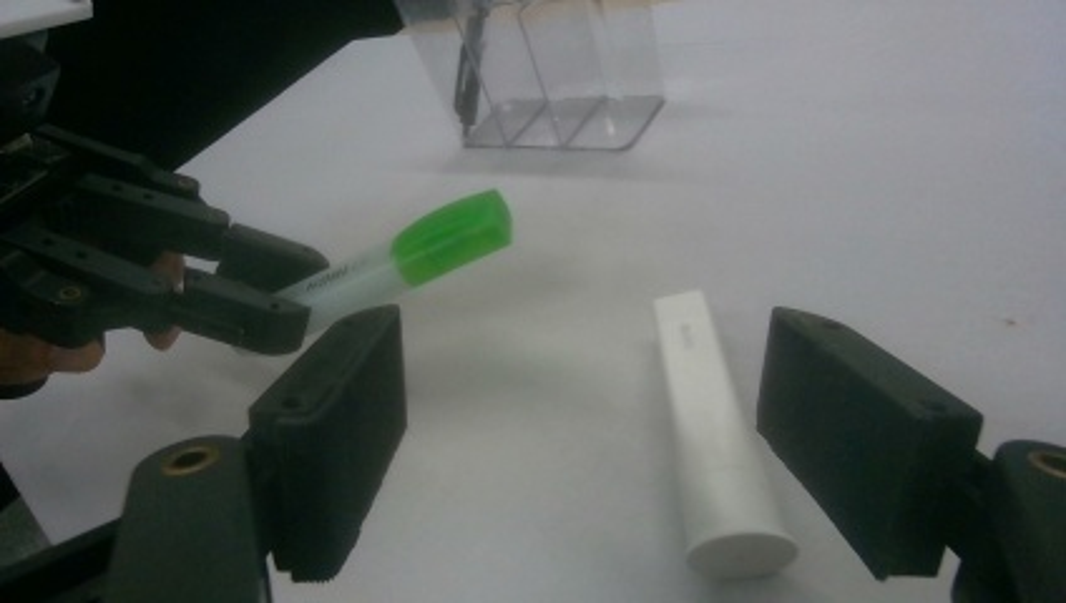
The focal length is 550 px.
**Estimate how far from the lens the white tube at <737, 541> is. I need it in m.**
0.13 metres

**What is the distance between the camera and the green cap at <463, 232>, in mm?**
185 millimetres

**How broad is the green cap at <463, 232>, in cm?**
2 centimetres

